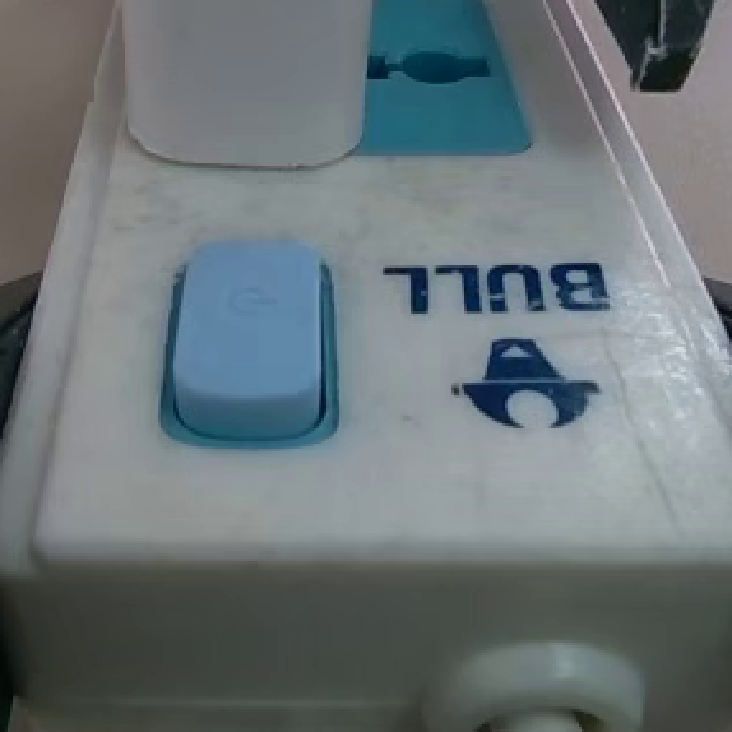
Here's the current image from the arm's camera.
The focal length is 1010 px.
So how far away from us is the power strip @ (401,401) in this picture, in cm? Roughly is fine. The power strip @ (401,401) sits about 7 cm away.
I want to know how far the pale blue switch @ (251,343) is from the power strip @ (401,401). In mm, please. Around 12 mm.
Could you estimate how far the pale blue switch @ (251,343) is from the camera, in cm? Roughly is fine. 7 cm or so.
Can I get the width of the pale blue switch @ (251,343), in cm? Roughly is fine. About 1 cm across.
